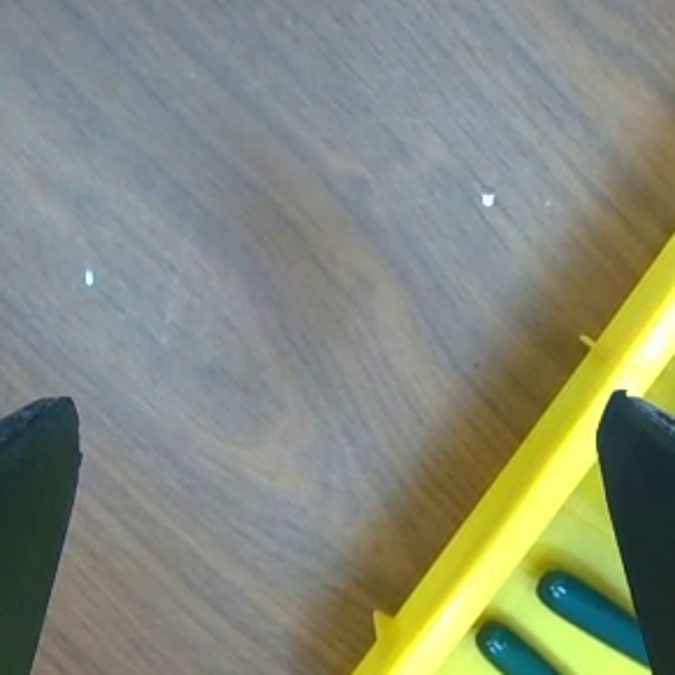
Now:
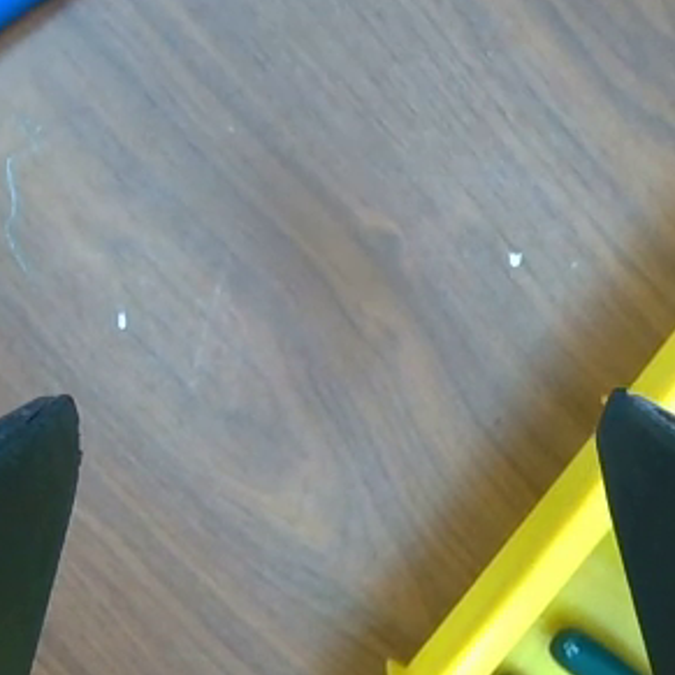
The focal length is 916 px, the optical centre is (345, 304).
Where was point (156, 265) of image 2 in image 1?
[122, 219]
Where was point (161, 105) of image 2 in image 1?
[119, 53]
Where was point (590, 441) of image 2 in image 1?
[570, 381]
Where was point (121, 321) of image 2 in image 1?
[88, 278]
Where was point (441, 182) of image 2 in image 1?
[410, 122]
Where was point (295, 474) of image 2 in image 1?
[273, 427]
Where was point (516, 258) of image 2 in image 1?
[488, 198]
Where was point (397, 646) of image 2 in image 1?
[383, 596]
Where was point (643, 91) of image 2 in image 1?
[611, 23]
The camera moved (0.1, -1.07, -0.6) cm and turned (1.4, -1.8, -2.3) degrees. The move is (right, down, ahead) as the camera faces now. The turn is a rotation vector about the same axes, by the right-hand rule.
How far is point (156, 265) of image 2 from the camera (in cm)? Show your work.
Same point in image 1: (122, 219)
Lens distortion: small
Without the rotation = (122, 219) rotated by (-1.4, 1.8, 2.3) degrees = (156, 234)
Shift in y = 234 - 265 = -31 px
Pixels from centre = 234 - 304 = -70 px
Depth = (focal length × move down - pixels from centre × move ahead) / shift = (916 × (-1.07) - (-70) × (-0.6)) / (-31) = (-980.12 - 42) / (-31) = -1022.12 / (-31) = 33.0 cm
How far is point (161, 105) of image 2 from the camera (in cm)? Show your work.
Same point in image 1: (119, 53)
Lens distortion: small
Without the rotation = (119, 53) rotated by (-1.4, 1.8, 2.3) degrees = (160, 70)
Shift in y = 70 - 105 = -35 px
Pixels from centre = 70 - 304 = -234 px
Depth = (focal length × move down - pixels from centre × move ahead) / shift = (916 × (-1.07) - (-234) × (-0.6)) / (-35) = (-980.12 - 140.4) / (-35) = -1120.52 / (-35) = 32.0 cm
